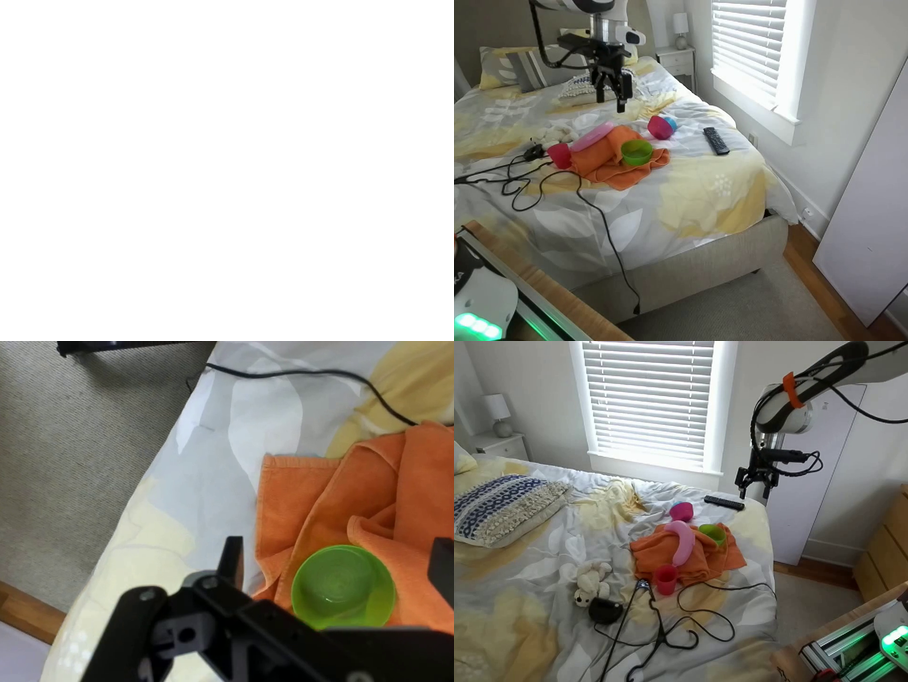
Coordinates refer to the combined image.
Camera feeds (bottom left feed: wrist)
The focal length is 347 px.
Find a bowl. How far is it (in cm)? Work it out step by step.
Location: (339, 583)
Edges: (291, 588), (393, 584)
Size in the image = √((393 - 291)² + (588 - 584)²) = 102 px
Real size ≈ 11.9 cm
Distance from the camera = focal length × real size / size in the image = 347 × 11.9 / 102 = 40.5 cm
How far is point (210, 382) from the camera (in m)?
0.42
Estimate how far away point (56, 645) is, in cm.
46.5
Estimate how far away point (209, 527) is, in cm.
42.4
